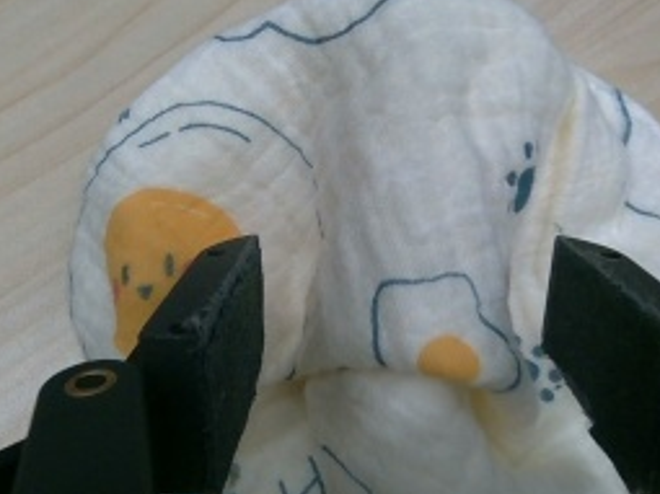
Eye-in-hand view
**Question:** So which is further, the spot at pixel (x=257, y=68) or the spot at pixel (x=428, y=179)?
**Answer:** spot at pixel (x=257, y=68)

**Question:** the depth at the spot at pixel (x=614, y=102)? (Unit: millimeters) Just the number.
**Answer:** 149

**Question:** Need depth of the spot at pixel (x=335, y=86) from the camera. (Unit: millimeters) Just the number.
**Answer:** 111

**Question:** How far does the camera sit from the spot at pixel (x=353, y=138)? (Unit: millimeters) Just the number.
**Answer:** 101

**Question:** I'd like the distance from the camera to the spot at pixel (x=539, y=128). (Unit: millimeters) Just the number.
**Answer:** 111

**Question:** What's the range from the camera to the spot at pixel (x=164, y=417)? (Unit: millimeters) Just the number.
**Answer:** 69

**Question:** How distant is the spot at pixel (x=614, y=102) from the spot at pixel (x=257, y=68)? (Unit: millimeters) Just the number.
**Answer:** 98

